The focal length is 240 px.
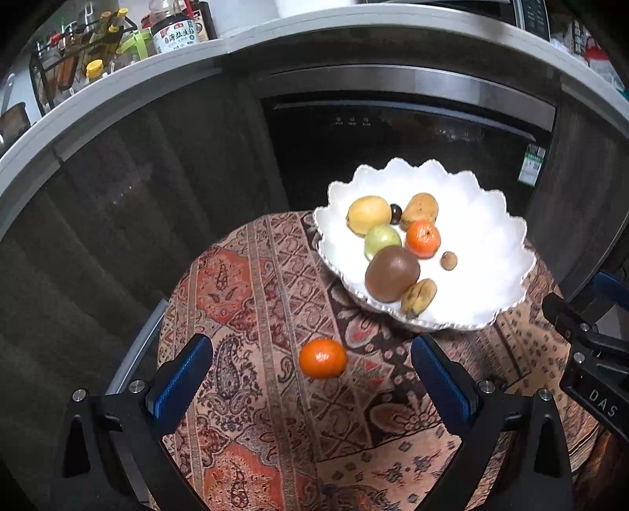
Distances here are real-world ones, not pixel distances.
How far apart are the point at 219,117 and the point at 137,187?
9.00 inches

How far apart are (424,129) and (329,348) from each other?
399 mm

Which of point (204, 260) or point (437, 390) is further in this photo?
point (204, 260)

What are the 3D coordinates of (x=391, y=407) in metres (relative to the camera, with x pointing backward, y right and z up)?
(-0.201, 0.079, -0.138)

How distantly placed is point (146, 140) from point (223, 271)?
10.09 inches

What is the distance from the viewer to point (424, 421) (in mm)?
183

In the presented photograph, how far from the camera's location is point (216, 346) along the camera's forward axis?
0.27 meters

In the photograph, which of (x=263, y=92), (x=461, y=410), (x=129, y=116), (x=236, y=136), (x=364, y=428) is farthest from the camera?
(x=236, y=136)

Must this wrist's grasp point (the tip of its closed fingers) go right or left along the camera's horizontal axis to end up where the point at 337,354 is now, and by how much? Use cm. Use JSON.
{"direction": "right", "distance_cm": 2.4}

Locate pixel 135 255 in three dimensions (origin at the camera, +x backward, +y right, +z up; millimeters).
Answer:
(-326, -294, 20)

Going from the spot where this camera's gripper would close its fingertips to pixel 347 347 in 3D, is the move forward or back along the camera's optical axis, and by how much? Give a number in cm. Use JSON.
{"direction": "forward", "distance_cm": 12.1}

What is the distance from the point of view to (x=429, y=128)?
1.132 ft

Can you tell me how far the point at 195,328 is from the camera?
0.29 meters

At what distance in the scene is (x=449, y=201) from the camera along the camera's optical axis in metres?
0.33

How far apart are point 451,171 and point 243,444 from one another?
1.771 feet

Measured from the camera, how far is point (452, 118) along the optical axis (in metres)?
0.31

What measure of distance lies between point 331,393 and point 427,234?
0.21 m

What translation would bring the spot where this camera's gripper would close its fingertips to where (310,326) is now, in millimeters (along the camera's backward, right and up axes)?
(-145, -1, -33)

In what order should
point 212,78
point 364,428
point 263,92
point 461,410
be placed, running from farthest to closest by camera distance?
point 263,92 > point 212,78 > point 364,428 > point 461,410

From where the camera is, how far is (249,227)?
406 mm

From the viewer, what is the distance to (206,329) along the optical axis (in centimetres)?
28.9

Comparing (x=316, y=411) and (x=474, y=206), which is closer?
(x=316, y=411)

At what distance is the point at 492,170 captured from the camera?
33.7 centimetres

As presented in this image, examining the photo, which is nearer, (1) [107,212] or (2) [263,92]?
(1) [107,212]

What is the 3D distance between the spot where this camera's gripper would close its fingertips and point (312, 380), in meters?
0.13

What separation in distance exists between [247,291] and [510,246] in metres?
0.36

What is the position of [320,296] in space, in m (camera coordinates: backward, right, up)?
(-0.298, 0.011, -0.036)
